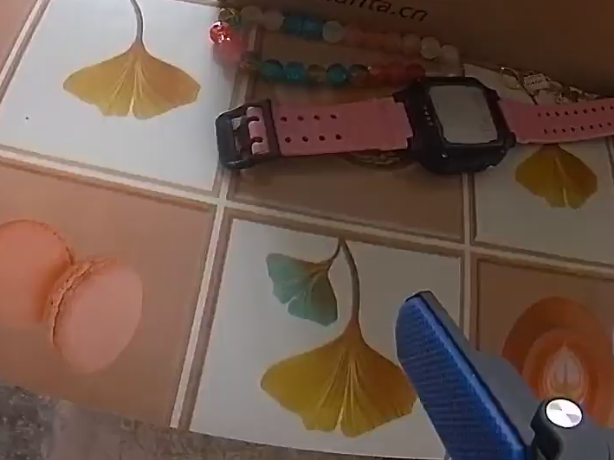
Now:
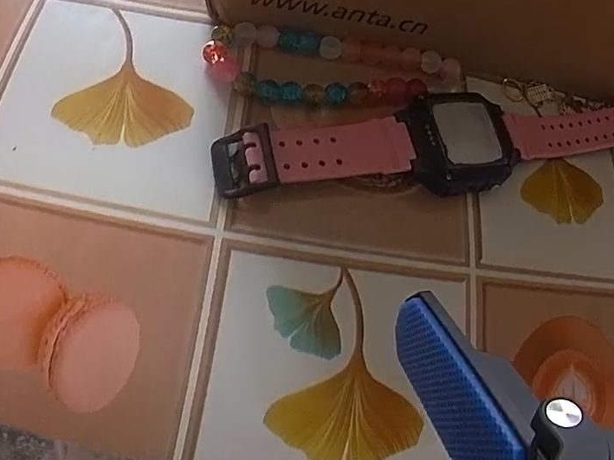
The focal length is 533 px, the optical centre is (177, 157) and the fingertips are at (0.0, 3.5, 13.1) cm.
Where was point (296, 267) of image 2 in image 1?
[296, 237]
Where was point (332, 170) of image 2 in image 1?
[331, 145]
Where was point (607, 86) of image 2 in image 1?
[604, 79]
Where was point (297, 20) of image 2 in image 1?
[301, 4]
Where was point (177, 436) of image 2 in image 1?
[176, 394]
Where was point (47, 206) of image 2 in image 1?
[57, 172]
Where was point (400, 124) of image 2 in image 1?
[398, 105]
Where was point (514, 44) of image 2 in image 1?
[513, 36]
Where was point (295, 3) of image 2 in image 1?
out of view
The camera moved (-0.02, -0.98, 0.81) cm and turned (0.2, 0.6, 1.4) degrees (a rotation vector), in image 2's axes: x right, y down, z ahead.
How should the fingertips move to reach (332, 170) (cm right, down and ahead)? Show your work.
Match in image 1: (331, 145)
Lens distortion: small
With the camera's turn undone = (331, 145) rotated by (-0.2, -0.6, -1.4) degrees = (325, 143)
Parallax in y = 143 − 170 = -27 px
Pixels from centre = 143 − 157 = -14 px
Depth = (focal length × move down − pixels from centre × move ahead) / parallax = (533 × (-0.98) − (-14) × 0.81) / (-27) = (-522.34 − (-11.34)) / (-27) = -511 / (-27) = 18.9 cm
Right of the camera = (x − centre x) × depth / focal length = (332 − 177) × 18.9 / 533 = 5.5 cm
Down from the camera = (y − centre y) × depth / focal length = (170 − 157) × 18.9 / 533 = 0.5 cm
From the fingertips = (right, down, depth) − fingertips = (5.5, 0.5, 18.9) − (0.0, 3.5, 13.1) = (5.5, -3.0, 5.8) cm
Between the fingers? no
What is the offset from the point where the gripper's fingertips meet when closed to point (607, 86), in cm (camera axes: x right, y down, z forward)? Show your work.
Match in image 1: (604, 79)
Lens distortion: too large to triangulate
Depth ≈ 21.3 cm
Right of the camera ≈ 22.8 cm
Down from the camera ≈ -3.7 cm
From the fingertips = (right, down, depth) − fingertips = (22.8, -3.7, 21.3) − (0.0, 3.5, 13.1) = (22.8, -7.2, 8.2) cm
Between the fingers? no
